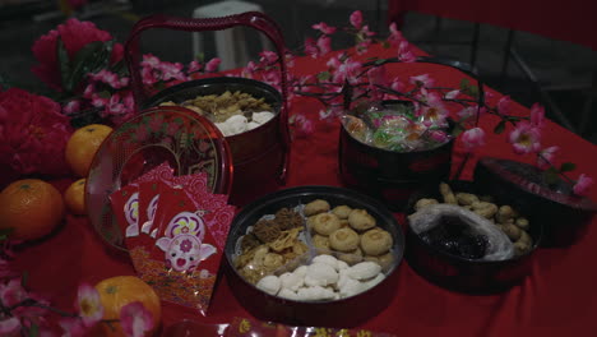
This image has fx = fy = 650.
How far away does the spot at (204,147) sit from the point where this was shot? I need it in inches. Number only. 31.1
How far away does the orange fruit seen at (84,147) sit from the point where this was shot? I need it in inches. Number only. 36.2
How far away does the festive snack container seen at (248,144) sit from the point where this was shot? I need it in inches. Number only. 32.7
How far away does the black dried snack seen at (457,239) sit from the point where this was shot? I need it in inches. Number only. 29.5
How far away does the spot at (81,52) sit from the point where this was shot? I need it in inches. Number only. 41.7
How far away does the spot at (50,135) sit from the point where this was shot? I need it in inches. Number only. 36.5
